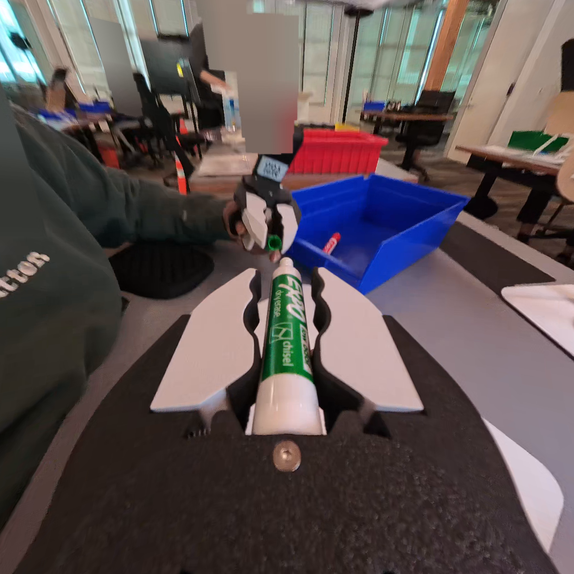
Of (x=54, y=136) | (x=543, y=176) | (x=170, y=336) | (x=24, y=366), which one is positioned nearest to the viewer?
(x=170, y=336)

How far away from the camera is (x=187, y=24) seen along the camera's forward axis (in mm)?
4858

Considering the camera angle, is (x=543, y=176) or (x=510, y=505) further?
(x=543, y=176)

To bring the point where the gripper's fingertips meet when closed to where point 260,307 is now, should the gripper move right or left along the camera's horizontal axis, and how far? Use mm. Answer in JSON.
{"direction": "left", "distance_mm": 38}

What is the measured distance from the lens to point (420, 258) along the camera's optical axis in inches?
18.02

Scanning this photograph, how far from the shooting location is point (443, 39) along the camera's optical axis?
3.212m

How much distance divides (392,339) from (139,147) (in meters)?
5.006

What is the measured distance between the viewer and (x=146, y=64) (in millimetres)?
4213

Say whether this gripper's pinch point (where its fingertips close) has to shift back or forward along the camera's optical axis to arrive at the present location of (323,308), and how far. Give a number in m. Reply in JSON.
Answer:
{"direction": "back", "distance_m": 0.046}

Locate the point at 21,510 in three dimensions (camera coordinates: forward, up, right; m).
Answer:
(0.172, -0.160, -0.190)

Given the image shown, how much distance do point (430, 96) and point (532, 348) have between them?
4411 millimetres

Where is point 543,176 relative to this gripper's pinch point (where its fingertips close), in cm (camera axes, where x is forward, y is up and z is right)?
(132.3, 66.3, 156.3)

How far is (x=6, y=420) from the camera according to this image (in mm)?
181

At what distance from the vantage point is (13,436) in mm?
191

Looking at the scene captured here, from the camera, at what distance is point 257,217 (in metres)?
0.283

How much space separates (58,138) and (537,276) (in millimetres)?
778

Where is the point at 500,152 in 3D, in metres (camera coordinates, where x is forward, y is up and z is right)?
(1.699, 0.950, 1.509)

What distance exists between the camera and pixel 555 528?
0.564 ft

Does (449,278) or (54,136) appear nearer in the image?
(54,136)

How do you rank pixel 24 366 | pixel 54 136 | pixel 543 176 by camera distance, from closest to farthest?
pixel 24 366, pixel 54 136, pixel 543 176

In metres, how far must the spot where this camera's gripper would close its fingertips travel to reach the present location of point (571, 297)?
0.495

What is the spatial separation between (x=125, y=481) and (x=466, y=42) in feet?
23.023

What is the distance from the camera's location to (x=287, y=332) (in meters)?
0.084

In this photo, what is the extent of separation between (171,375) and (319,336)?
0.157 feet

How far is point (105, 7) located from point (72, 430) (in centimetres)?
760.7

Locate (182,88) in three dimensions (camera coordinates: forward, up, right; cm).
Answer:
(438.7, 362.5, -190.4)

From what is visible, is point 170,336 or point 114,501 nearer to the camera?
point 114,501
